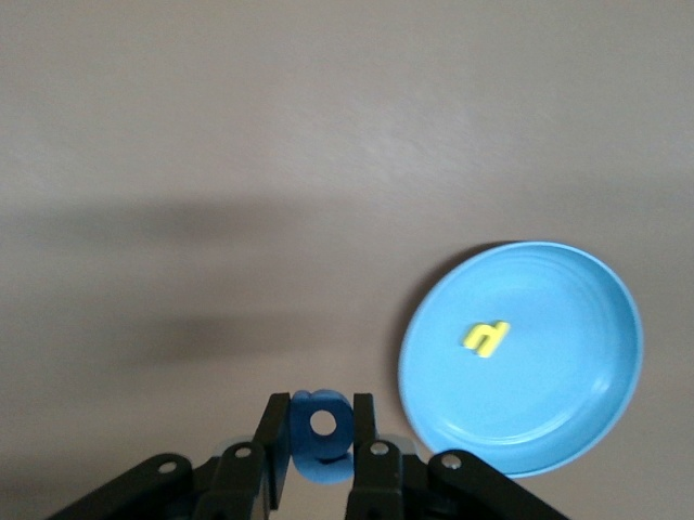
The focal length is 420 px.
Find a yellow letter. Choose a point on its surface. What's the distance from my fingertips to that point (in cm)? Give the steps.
Where the fingertips would meet: pixel (321, 414), depth ≈ 16.4 cm
Yellow letter: pixel (485, 337), depth ≈ 33.7 cm
Ahead = object depth - fingertip depth = 33.7 - 16.4 = 17.3 cm
Right of the fingertips ≈ 12.0 cm
Down from the fingertips ≈ 0.1 cm
Distance = √(ahead² + right² + down²) = √(17.3² + 12.0² + 0.1²) = 21.1 cm
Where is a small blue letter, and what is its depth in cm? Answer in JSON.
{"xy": [320, 440], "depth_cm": 15.2}
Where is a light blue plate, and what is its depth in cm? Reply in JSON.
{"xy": [563, 324], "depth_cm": 34.5}
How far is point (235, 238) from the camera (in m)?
0.31
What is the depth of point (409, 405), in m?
0.32
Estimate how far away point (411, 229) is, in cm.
32.1
